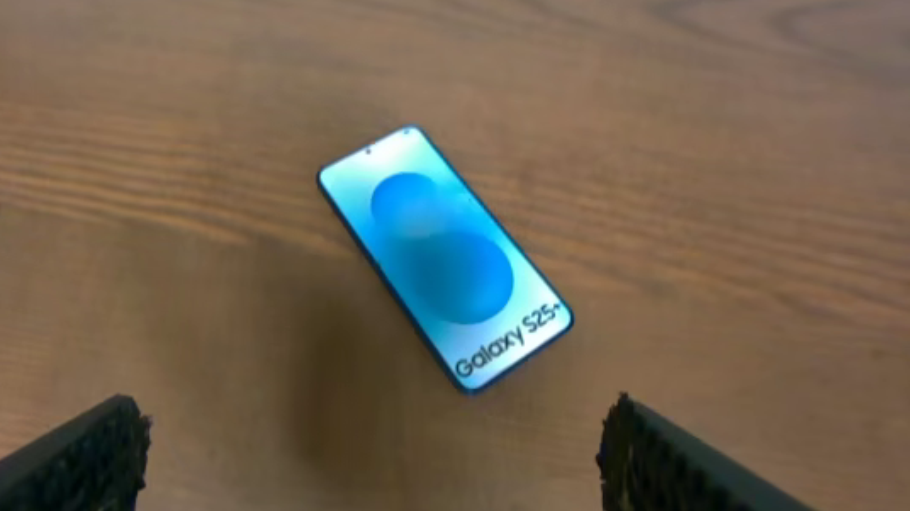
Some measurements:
Q1. Please estimate the real-world length of the phone near 483,303, taking its longest visible dimension. Report lengths in cm. Answer in JSON.
A1. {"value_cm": 15.3}

Q2. Depth of the phone near 483,303 from the viewer (cm)? Answer in JSON.
A2. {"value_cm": 29.2}

